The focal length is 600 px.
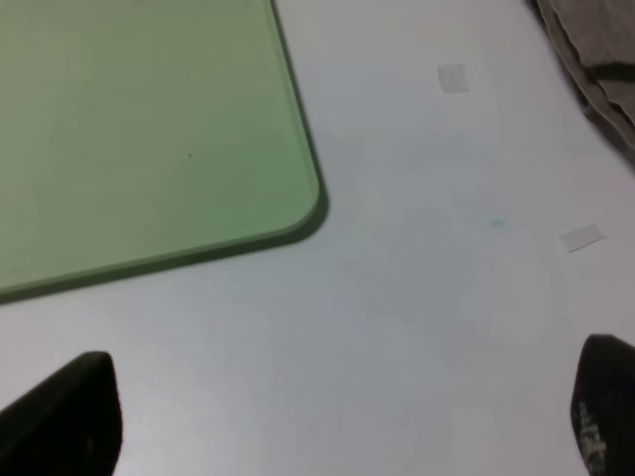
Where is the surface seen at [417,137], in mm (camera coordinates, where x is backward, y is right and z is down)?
(-439, 73, -71)

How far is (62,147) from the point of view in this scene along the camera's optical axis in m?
0.44

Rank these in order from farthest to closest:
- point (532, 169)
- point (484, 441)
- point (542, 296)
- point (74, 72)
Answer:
point (74, 72)
point (532, 169)
point (542, 296)
point (484, 441)

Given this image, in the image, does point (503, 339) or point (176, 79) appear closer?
point (503, 339)

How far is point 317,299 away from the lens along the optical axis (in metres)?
0.38

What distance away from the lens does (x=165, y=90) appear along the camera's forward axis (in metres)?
0.46

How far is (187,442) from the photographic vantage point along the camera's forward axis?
33.7cm

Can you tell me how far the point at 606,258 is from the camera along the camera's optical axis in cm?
38.4

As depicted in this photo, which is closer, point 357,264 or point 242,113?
point 357,264

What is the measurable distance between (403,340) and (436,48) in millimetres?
248

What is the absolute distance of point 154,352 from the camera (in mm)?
364

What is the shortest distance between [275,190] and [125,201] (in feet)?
0.33

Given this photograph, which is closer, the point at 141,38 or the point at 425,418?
the point at 425,418

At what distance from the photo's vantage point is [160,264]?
0.39m

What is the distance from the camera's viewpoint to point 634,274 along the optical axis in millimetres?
378

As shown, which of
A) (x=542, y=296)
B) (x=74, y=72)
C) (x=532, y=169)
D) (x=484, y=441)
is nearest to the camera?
(x=484, y=441)

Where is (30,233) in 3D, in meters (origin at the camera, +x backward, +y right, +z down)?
(-0.402, -0.189, -0.001)

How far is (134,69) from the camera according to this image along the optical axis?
0.47 m

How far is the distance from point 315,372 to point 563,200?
202 millimetres

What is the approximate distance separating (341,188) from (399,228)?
5.0 cm

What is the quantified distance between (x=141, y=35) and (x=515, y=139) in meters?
0.30

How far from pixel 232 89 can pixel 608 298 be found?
0.975ft

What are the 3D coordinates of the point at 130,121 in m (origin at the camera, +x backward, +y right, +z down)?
(-0.446, -0.137, -0.083)
